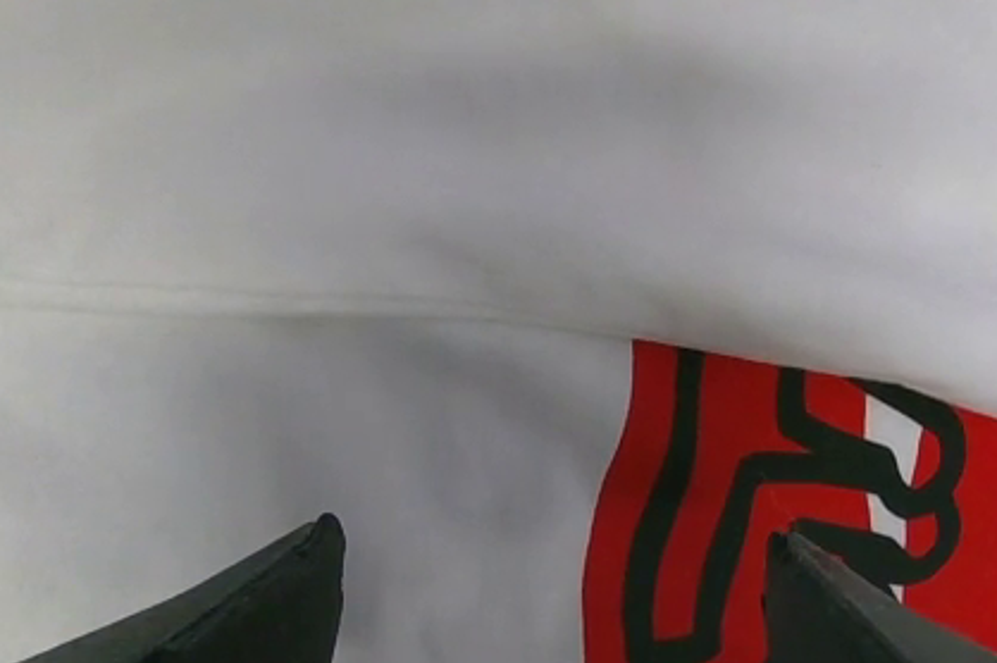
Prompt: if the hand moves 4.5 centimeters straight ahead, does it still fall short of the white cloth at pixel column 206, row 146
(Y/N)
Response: Y

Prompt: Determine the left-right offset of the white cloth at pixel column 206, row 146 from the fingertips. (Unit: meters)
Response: 0.060 meters left

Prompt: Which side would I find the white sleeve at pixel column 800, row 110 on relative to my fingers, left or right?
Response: right

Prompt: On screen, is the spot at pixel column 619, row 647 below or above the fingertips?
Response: below

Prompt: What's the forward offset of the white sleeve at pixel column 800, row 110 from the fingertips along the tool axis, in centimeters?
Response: 9.4 centimeters

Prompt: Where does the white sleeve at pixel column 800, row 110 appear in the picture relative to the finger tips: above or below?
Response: above

